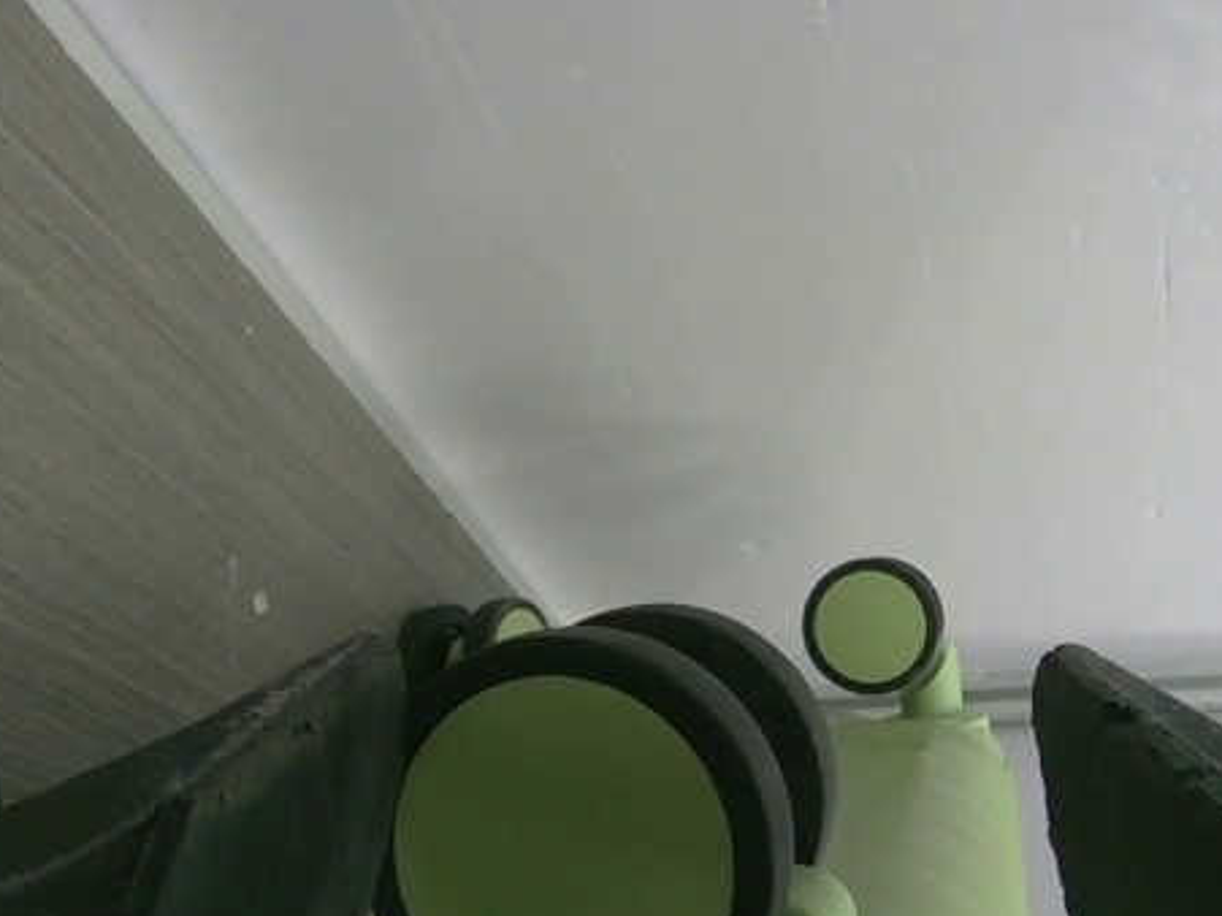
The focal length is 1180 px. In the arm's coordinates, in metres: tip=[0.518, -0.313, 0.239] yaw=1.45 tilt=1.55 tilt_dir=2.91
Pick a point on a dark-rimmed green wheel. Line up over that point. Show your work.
Dark-rimmed green wheel: pixel (570, 857)
Where the gripper would land: (713, 665)
Gap right in the image ≈ -0.001 m
Gap up in the image ≈ -0.024 m
Image right, in the arm's axes = (cos(yaw), sin(yaw)) = (cos(1.45), sin(1.45)) = (0.121, 0.993)
Image up, in the arm's axes = (-sin(yaw), cos(yaw)) = (-0.993, 0.121)
Move = gap right × image right + gap up × image up = -0.001 × (0.121, 0.993) + (-0.024) × (-0.993, 0.121) = (0.024, -0.004) m
Goal = tip + move = (0.518, -0.313) + (0.024, -0.004) = (0.542, -0.317) m
Length of the move = √(0.024² + (-0.004)²) = 0.024 m
Lined up before the move (within 0.02 m)? 0.024 ≥ 0.02, so no
